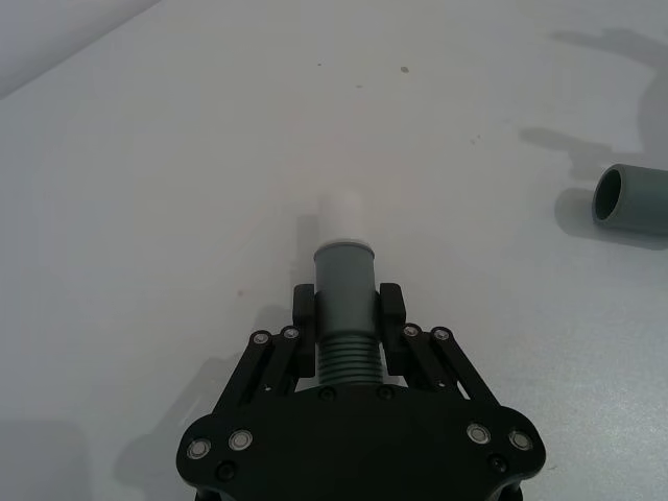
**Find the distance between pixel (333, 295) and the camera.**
15.7 cm.

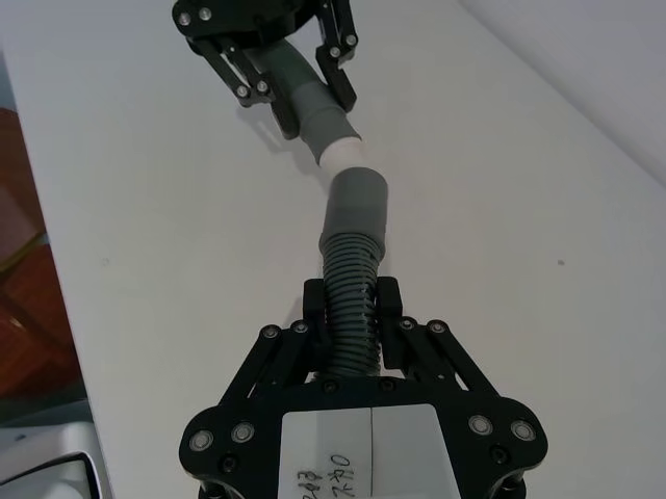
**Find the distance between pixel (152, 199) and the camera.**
30.3 cm.

